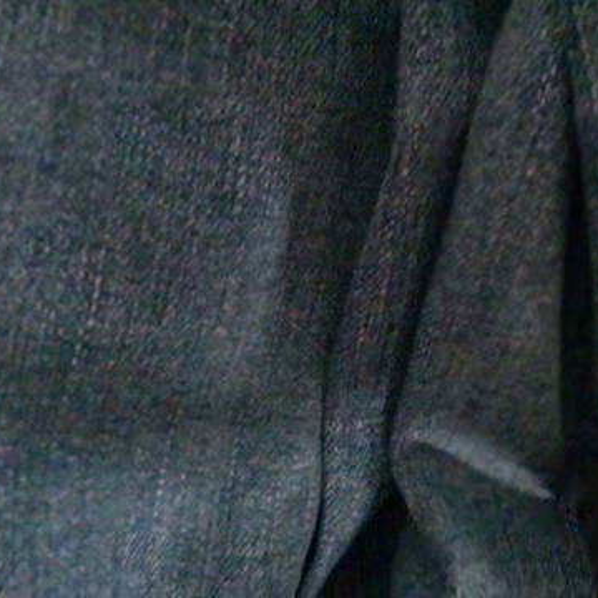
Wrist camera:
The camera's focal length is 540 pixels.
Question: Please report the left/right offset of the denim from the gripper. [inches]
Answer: 1.0 right

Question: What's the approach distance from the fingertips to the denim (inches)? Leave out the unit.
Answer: 0.3

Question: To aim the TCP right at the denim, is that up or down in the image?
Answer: up

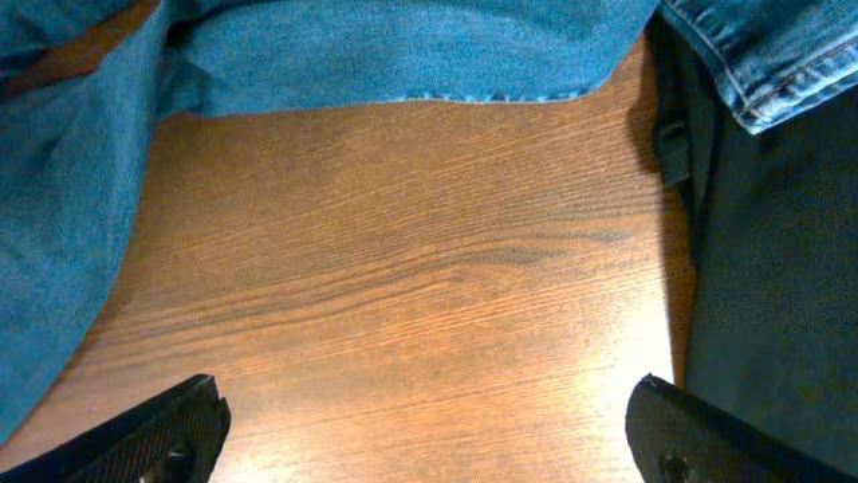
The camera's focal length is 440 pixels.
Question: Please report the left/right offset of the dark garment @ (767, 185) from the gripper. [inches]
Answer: 6.5 right

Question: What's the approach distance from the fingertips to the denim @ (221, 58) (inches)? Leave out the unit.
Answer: 7.6

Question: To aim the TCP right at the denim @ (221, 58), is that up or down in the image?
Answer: up

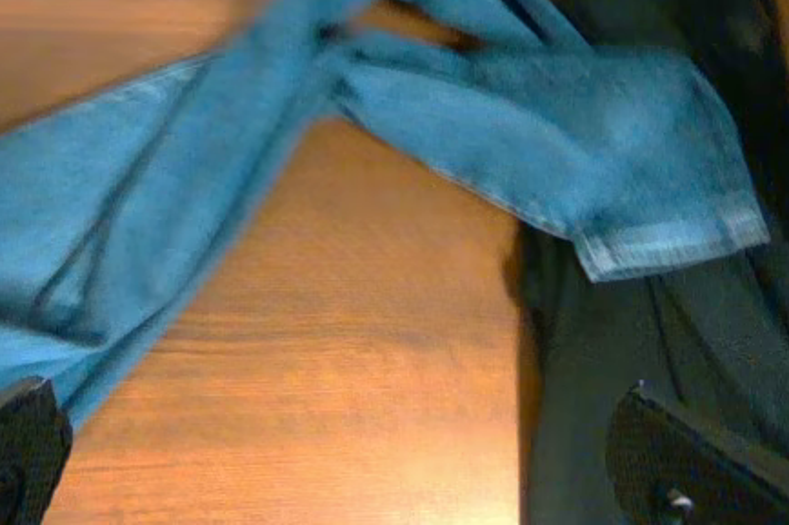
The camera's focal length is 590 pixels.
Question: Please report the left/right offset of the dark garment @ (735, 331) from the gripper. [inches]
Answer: 11.4 right

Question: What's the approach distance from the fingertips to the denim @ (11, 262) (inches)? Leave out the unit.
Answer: 11.0

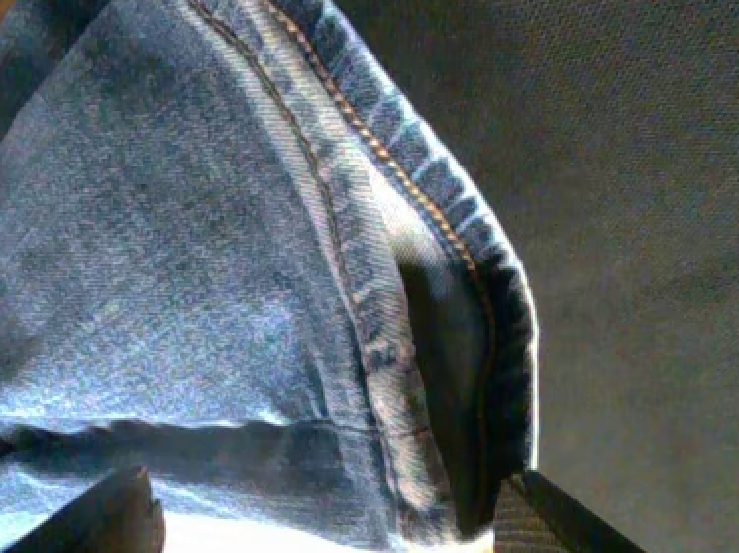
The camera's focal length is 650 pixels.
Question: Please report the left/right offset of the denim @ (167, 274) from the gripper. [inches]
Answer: 1.3 left

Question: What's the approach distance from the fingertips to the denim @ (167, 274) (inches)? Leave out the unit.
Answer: 2.0

